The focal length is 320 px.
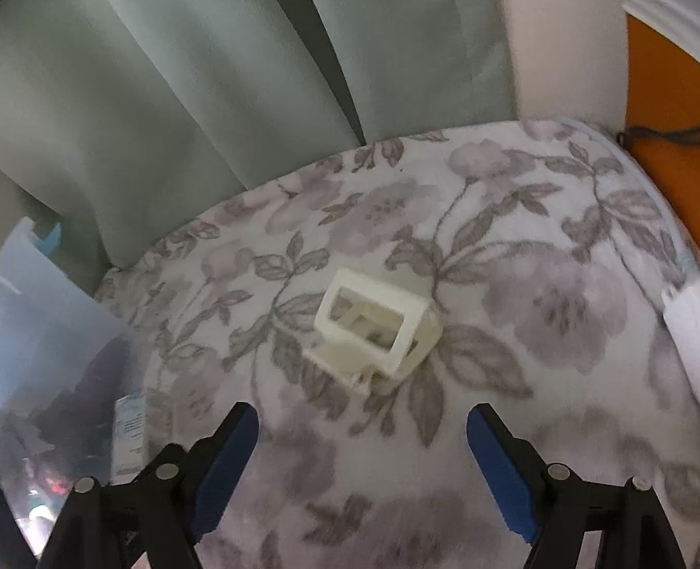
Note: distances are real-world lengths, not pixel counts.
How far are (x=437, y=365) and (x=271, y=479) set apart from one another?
98 millimetres

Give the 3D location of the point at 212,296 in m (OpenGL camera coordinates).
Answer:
(-0.107, -0.008, -0.235)

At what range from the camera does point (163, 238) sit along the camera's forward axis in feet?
1.083

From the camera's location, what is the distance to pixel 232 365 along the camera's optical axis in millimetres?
185

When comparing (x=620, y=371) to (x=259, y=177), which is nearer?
(x=620, y=371)

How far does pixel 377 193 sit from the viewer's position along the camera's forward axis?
8.62 inches

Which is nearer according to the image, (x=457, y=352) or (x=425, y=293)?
(x=457, y=352)

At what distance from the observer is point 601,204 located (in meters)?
0.140

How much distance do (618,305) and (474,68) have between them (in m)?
0.187

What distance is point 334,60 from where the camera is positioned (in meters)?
0.177

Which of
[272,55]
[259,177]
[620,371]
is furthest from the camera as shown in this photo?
[259,177]

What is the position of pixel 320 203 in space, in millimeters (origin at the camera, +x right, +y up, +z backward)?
(-23, 63, -241)

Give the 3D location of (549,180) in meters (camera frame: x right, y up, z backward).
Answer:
(0.123, 0.068, -0.164)

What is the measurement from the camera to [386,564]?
90 millimetres

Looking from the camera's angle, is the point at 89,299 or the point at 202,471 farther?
the point at 89,299

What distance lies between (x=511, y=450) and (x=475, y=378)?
5.2cm

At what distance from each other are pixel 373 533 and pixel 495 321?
0.350 feet

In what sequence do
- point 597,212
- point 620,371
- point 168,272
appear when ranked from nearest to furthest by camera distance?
point 620,371
point 597,212
point 168,272

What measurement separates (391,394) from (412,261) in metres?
0.073

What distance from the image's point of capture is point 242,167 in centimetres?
25.1

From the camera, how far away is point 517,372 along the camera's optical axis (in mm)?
116

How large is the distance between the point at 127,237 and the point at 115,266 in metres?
0.100

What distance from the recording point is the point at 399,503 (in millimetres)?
105
